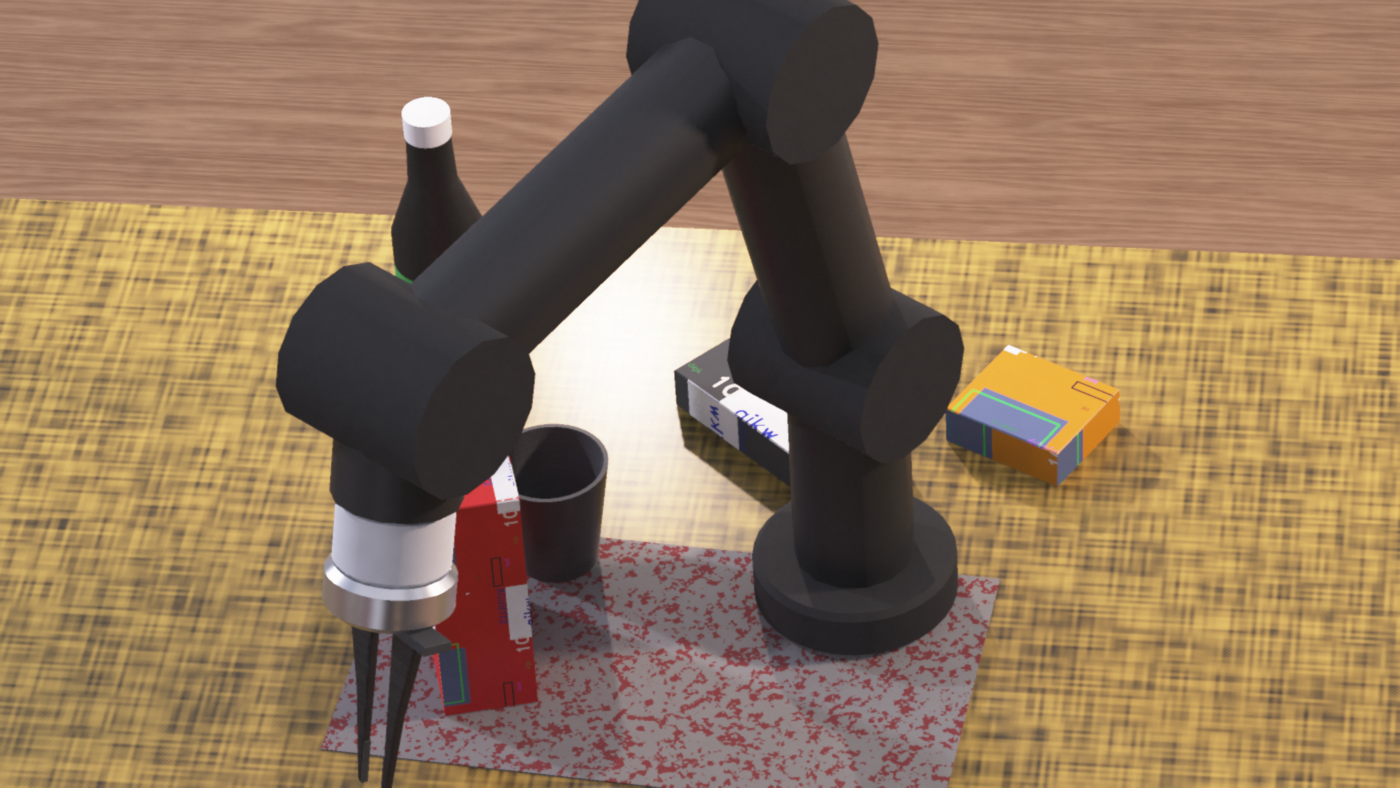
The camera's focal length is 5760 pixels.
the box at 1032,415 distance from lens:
3.7 meters
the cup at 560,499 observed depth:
3.6 meters
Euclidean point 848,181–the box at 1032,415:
0.4 meters
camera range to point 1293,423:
3.7 meters
